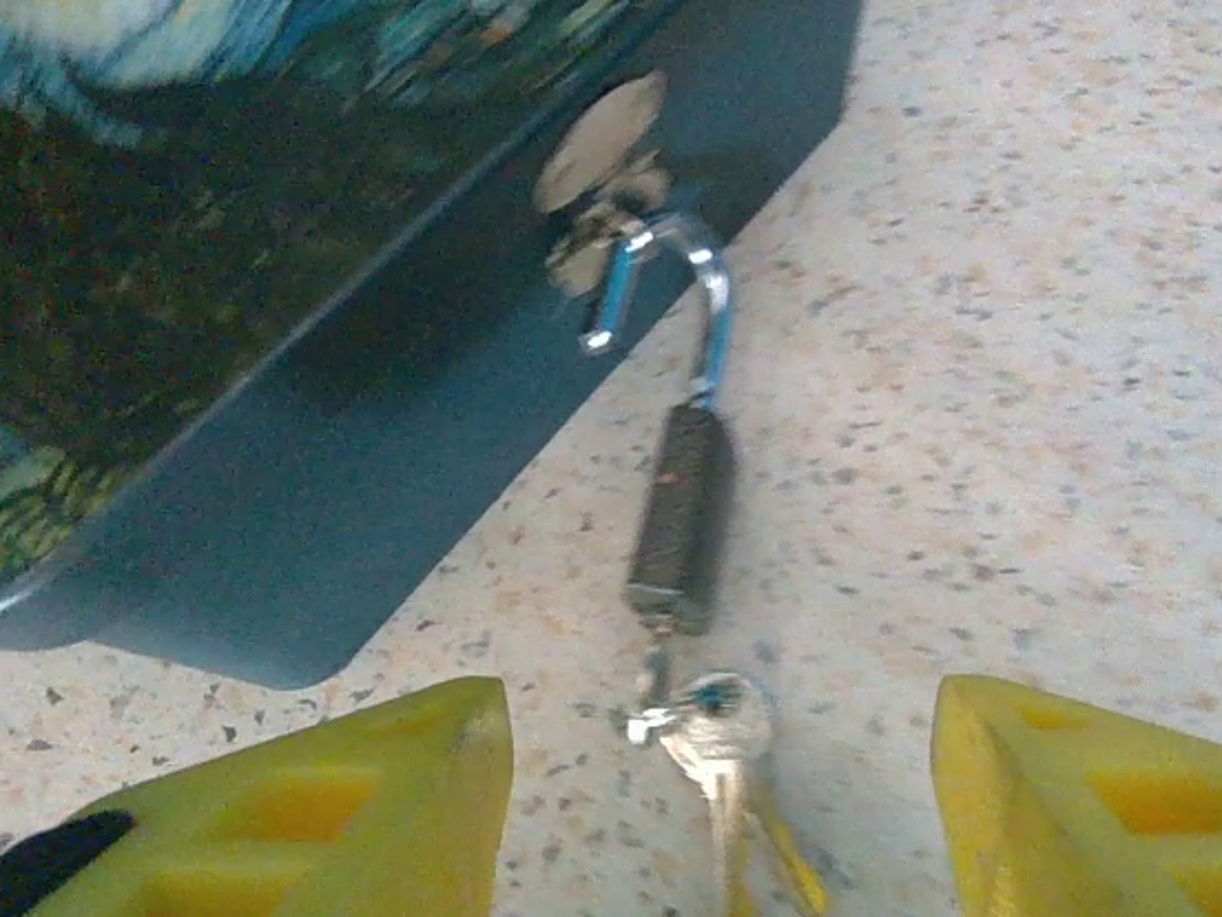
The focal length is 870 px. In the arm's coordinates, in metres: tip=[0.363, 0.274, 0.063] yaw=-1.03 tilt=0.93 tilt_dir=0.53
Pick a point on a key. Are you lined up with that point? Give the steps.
Key: pixel (722, 745)
Where the gripper would land if lowered vertically: (714, 759)
Offset right in the image ≈ 0.001 m
Offset up in the image ≈ 0.002 m
Image right, in the arm's axes = (cos(yaw), sin(yaw)) = (cos(-1.03), sin(-1.03)) = (0.515, -0.857)
Image up, in the arm's axes = (-sin(yaw), cos(yaw)) = (0.857, 0.515)
Move = offset right × image right + offset up × image up = 0.001 × (0.515, -0.857) + 0.002 × (0.857, 0.515) = (0.002, 0.000) m
Target = tip + move = (0.363, 0.274) + (0.002, 0.000) = (0.365, 0.274) m
Length of the move = √(0.002² + 0.000²) = 0.002 m
Lined up (within 0.02 m)? 0.002 < 0.02, so yes
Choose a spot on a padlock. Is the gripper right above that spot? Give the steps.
Padlock: pixel (674, 517)
Where the gripper would land if lowered vertically: (714, 759)
Offset right in the image ≈ -0.006 m
Offset up in the image ≈ 0.031 m
Image right, in the arm's axes = (cos(yaw), sin(yaw)) = (cos(-1.03), sin(-1.03)) = (0.515, -0.857)
Image up, in the arm's axes = (-sin(yaw), cos(yaw)) = (0.857, 0.515)
Move = offset right × image right + offset up × image up = -0.006 × (0.515, -0.857) + 0.031 × (0.857, 0.515) = (0.023, 0.021) m
Target = tip + move = (0.363, 0.274) + (0.023, 0.021) = (0.386, 0.295) m
Length of the move = √(0.023² + 0.021²) = 0.031 m
Lined up (within 0.02 m)? 0.031 ≥ 0.02, so no
